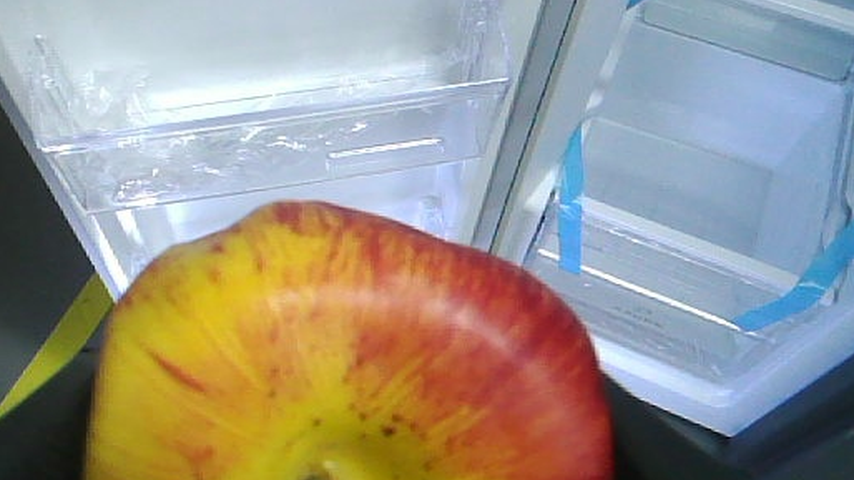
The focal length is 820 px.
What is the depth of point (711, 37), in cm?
109.5
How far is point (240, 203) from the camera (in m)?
0.678
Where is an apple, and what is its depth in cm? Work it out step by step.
Location: (351, 432)
Edge pixels: (92, 416), (607, 416)
Size in pixels = 607 - 92 = 515 px
Physical size: about 6.0 cm
Depth = focal length * physical size / size in pixels = 820 * 6.0 / 515 = 9.6 cm
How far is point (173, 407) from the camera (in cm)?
9.3
